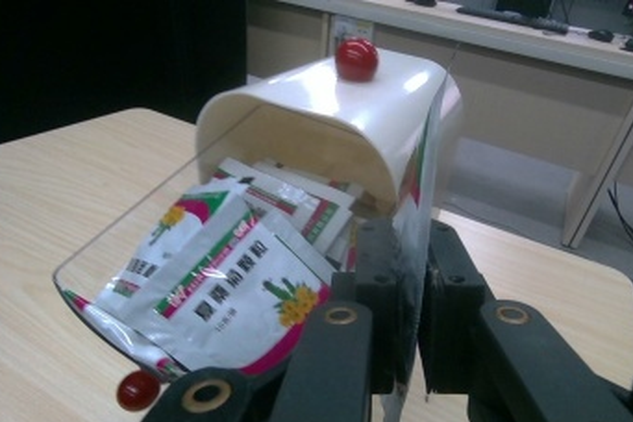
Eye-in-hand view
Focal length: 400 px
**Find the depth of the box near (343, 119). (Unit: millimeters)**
Its depth is about 187mm.

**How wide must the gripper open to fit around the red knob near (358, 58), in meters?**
About 0.026m across.

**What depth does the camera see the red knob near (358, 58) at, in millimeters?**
Approximately 239mm.

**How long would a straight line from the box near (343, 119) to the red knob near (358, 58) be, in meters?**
approx 0.072m

